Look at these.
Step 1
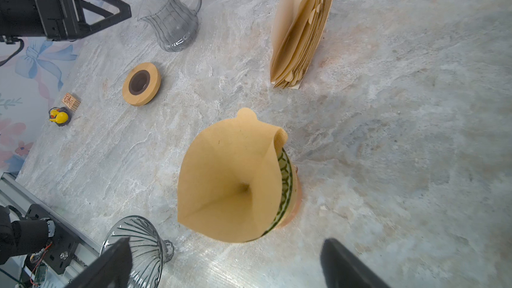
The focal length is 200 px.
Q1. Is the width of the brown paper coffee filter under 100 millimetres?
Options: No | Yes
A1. Yes

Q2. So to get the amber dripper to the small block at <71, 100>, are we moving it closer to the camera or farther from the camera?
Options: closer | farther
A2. farther

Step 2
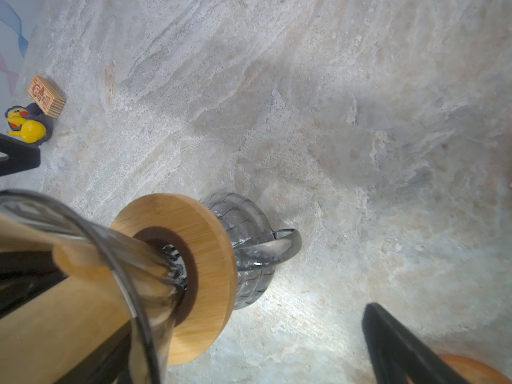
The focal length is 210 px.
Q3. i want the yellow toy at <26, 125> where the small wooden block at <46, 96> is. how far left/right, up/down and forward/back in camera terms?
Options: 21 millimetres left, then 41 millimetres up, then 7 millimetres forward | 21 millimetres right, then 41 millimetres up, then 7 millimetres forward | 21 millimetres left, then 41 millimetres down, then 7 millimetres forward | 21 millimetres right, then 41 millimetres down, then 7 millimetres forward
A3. 21 millimetres right, then 41 millimetres up, then 7 millimetres forward

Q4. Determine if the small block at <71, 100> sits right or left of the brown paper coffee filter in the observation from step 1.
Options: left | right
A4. left

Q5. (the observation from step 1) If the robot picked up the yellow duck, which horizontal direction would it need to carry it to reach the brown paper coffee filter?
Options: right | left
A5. right

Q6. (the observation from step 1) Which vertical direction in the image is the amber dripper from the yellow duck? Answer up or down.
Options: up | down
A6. down

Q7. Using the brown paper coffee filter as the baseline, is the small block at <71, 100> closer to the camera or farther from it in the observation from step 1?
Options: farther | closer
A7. farther

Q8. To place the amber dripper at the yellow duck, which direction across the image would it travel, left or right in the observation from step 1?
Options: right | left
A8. left

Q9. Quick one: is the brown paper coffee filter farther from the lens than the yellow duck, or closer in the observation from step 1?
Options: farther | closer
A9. closer

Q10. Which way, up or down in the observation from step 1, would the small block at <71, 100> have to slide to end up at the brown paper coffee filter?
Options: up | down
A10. down

